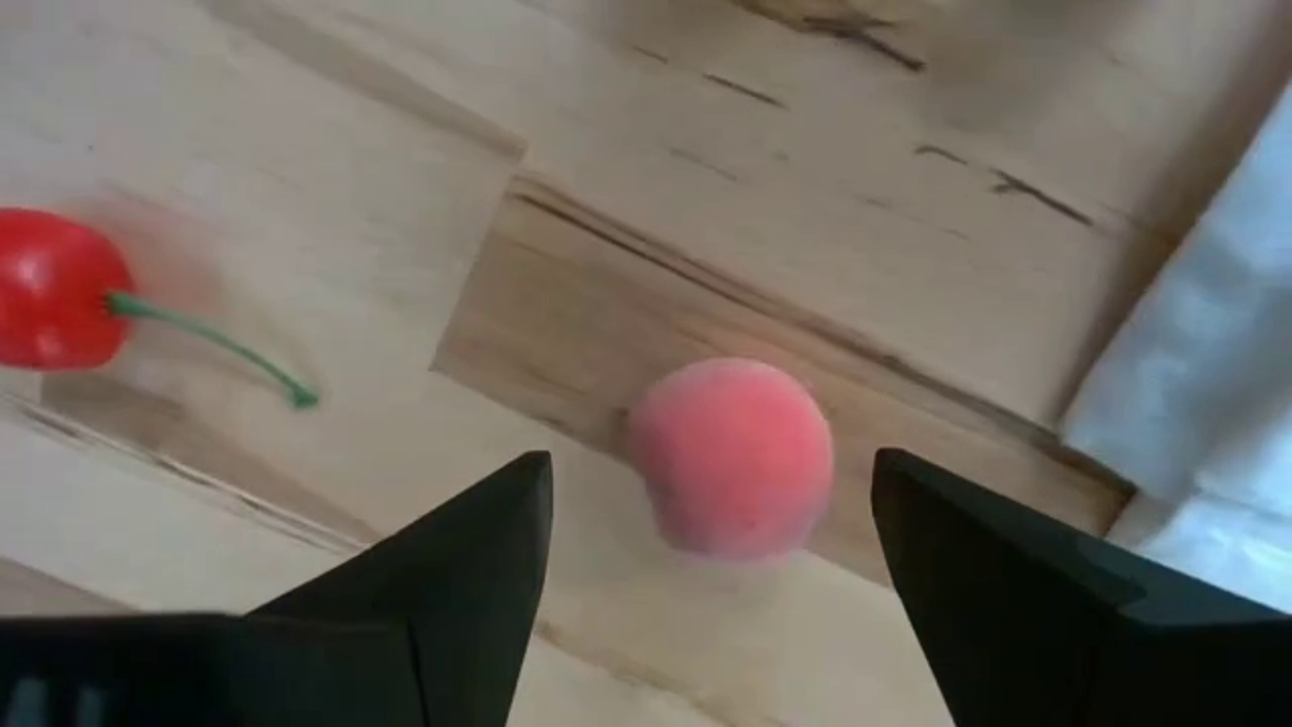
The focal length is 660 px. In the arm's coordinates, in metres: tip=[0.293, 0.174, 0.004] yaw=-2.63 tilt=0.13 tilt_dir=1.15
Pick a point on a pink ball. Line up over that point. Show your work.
Pink ball: pixel (729, 455)
Going straight down, the gripper lands at: (722, 453)
Error right in the image ≈ 0.001 m
Error up in the image ≈ 0.000 m
Image right, in the arm's axes = (cos(yaw), sin(yaw)) = (cos(-2.63), sin(-2.63)) = (-0.872, -0.490)
Image up, in the arm's axes = (-sin(yaw), cos(yaw)) = (0.490, -0.872)
Move = error right × image right + error up × image up = 0.001 × (-0.872, -0.490) + 0.000 × (0.490, -0.872) = (-0.001, 0.000) m
New position = tip + move = (0.293, 0.174) + (-0.001, 0.000) = (0.292, 0.174) m
Distance to move = √((-0.001)² + 0.000²) = 0.001 m
Lined up before the move (within 0.02 m)? 0.001 < 0.02, so yes
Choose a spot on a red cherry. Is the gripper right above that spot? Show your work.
Red cherry: pixel (49, 283)
Going straight down, the gripper lands at: (722, 453)
Error right in the image ≈ -0.099 m
Error up in the image ≈ 0.034 m
Image right, in the arm's axes = (cos(yaw), sin(yaw)) = (cos(-2.63), sin(-2.63)) = (-0.872, -0.490)
Image up, in the arm's axes = (-sin(yaw), cos(yaw)) = (0.490, -0.872)
Move = error right × image right + error up × image up = -0.099 × (-0.872, -0.490) + 0.034 × (0.490, -0.872) = (0.103, 0.019) m
New position = tip + move = (0.293, 0.174) + (0.103, 0.019) = (0.396, 0.193) m
Distance to move = √(0.103² + 0.019²) = 0.105 m
Lined up (within 0.02 m)? 0.105 ≥ 0.02, so no
